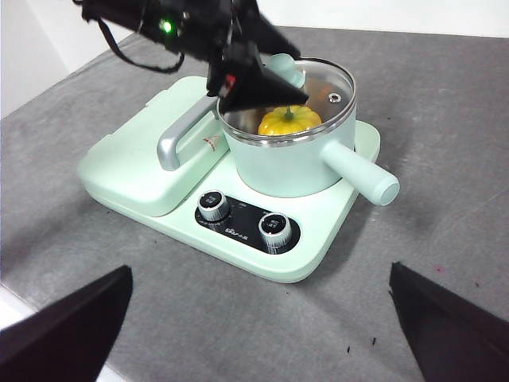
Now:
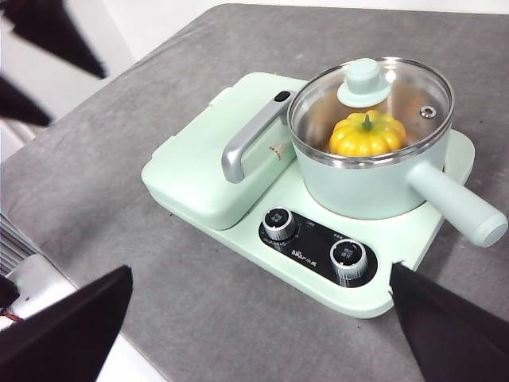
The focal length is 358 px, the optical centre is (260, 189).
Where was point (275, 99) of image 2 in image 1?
[207, 95]
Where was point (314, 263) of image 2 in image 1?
[245, 238]
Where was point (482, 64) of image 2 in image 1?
[389, 72]
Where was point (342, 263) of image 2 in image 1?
[269, 233]
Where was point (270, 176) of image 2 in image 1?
[205, 165]
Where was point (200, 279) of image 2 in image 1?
[139, 268]
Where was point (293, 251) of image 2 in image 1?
[227, 229]
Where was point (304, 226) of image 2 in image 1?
[236, 207]
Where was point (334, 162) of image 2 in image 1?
[261, 142]
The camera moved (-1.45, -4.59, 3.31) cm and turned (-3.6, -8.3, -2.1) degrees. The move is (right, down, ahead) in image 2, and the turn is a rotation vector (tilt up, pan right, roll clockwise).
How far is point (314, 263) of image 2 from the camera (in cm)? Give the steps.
Match in image 1: (245, 238)
Lens distortion: small
Without the rotation = (245, 238) rotated by (3.6, 8.3, 2.1) degrees = (296, 216)
Disparity in y = 216 - 263 = -47 px
Pixels from centre = 216 - 189 = 27 px
Depth = (focal length * move down - pixels from centre * move ahead) / disparity = (358 * (-4.59) - 27 * 3.31) / (-47) = (-1643.22 - 89.37) / (-47) = -1732.59 / (-47) = 36.9 cm
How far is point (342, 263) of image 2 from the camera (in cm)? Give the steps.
Match in image 1: (269, 233)
Lens distortion: small
Without the rotation = (269, 233) rotated by (3.6, 8.3, 2.1) degrees = (320, 212)
Disparity in y = 212 - 263 = -51 px
Pixels from centre = 212 - 189 = 23 px
Depth = (focal length * move down - pixels from centre * move ahead) / disparity = (358 * (-4.59) - 23 * 3.31) / (-51) = (-1643.22 - 76.13) / (-51) = -1719.35 / (-51) = 33.7 cm
